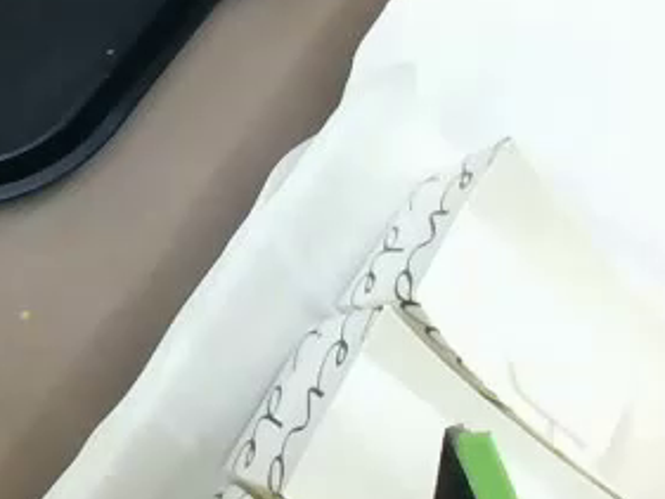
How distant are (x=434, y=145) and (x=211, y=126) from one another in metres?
0.070

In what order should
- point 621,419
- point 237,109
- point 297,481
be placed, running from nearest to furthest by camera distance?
point 297,481, point 621,419, point 237,109

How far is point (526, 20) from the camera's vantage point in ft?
0.945

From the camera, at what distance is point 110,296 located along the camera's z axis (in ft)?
0.812

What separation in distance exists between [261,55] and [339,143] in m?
0.061

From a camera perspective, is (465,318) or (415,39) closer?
(465,318)

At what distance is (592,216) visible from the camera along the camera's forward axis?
290 mm

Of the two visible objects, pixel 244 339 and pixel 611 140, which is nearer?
pixel 244 339

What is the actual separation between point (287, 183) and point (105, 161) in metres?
0.064

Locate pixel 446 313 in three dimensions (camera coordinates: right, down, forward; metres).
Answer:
(0.029, 0.016, 0.215)

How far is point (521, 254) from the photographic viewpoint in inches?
8.90

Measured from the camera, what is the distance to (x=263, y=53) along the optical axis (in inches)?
10.76

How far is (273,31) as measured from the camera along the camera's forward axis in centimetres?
27.5

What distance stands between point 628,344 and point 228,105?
0.143m

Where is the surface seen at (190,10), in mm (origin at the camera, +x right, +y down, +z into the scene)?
(-44, -77, 266)

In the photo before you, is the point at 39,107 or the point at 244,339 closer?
the point at 244,339

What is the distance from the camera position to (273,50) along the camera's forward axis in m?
0.274

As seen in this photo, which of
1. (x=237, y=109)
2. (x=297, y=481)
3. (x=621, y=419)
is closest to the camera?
(x=297, y=481)

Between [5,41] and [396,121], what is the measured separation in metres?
0.122

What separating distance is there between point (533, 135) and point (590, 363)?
0.086m

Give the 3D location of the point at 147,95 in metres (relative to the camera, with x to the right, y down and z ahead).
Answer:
(-0.057, -0.048, 0.259)

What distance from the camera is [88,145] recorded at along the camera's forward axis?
0.819 ft

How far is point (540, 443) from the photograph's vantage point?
225 mm
